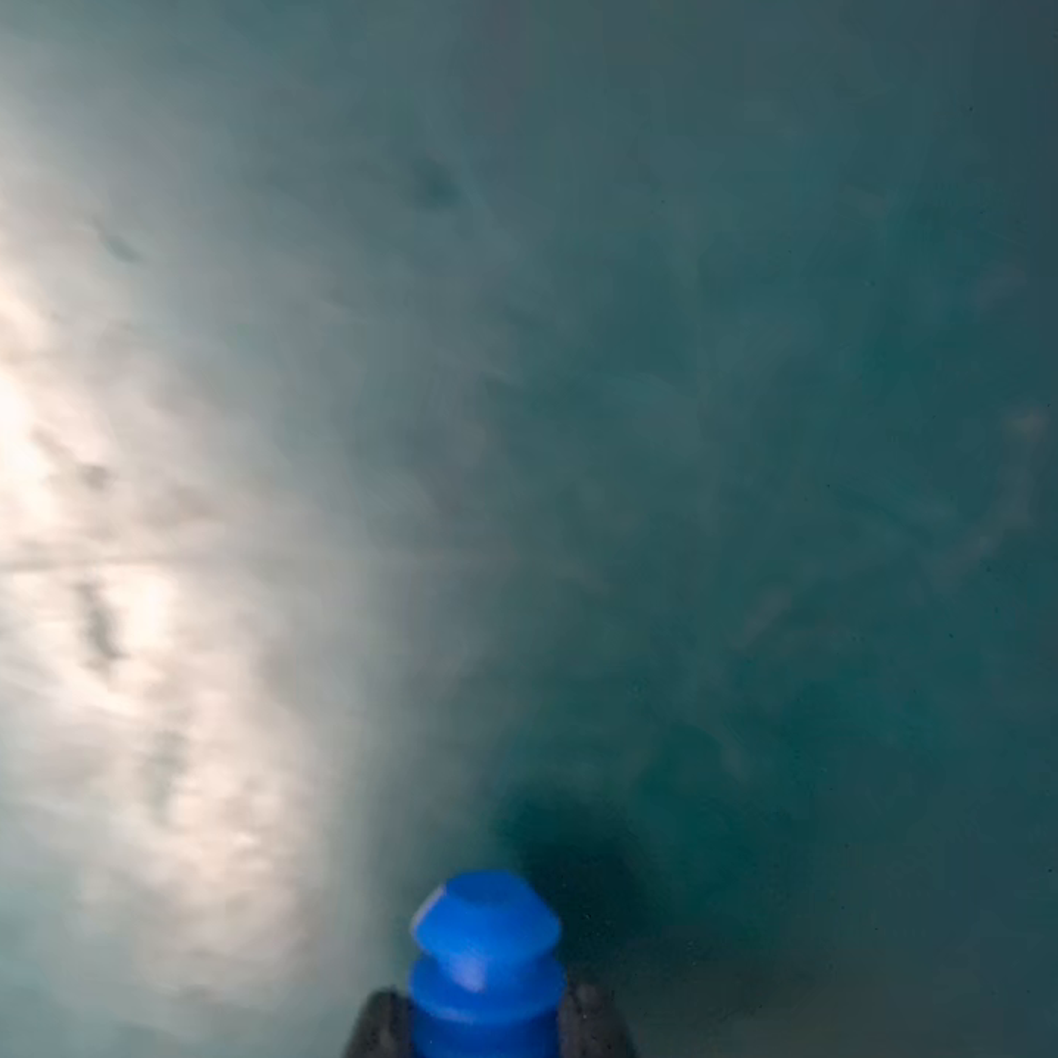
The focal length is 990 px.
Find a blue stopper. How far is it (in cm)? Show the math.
Position in the image: (485, 974)
Edges: (413, 1032), (556, 1032)
Apparent size = 556 − 413 = 143 px
Physical size ≈ 1.3 cm
Depth = focal length × physical size / apparent size = 990 × 1.3 / 143 = 9.0 cm
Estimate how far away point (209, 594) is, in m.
0.10
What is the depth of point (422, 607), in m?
0.10
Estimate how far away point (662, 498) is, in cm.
9.7
